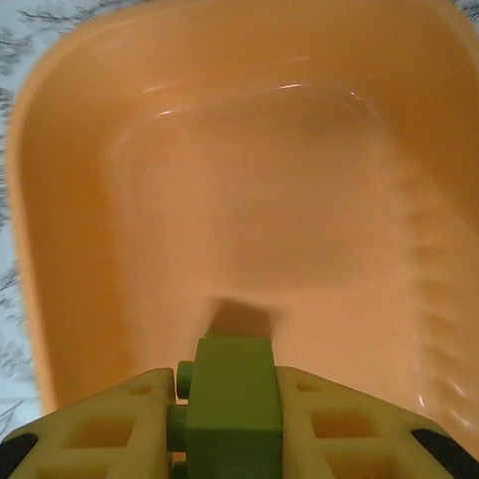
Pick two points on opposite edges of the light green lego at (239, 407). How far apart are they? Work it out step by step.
Actual span ≈ 2.1 cm
Endpoints: (170, 407), (280, 407)
Span in the image = 280 - 170 = 110 px
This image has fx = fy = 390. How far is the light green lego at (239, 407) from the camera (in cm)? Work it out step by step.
Depth = focal length · actual span / span in the image = 390 · 2.1 / 110 = 7.4 cm
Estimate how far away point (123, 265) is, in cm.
19.3
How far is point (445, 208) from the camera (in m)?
0.16
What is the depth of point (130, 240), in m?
0.19
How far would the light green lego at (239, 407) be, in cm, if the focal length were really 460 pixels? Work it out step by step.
Depth = focal length · actual span / span in the image = 460 · 2.1 / 110 = 8.8 cm
